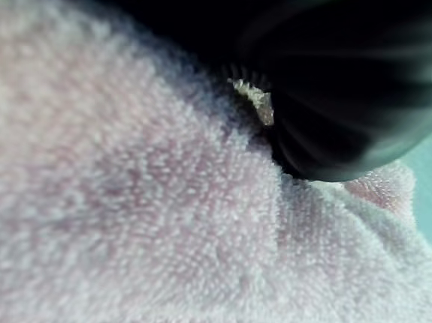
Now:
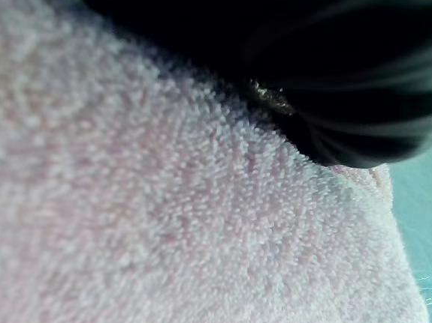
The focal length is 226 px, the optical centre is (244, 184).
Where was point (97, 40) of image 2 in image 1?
out of view
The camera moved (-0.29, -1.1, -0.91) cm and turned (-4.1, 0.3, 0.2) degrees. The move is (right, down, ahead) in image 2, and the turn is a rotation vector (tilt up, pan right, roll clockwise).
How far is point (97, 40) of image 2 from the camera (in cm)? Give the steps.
Same point in image 1: out of view, so can't triangulate
Estimated depth: about 5.5 cm
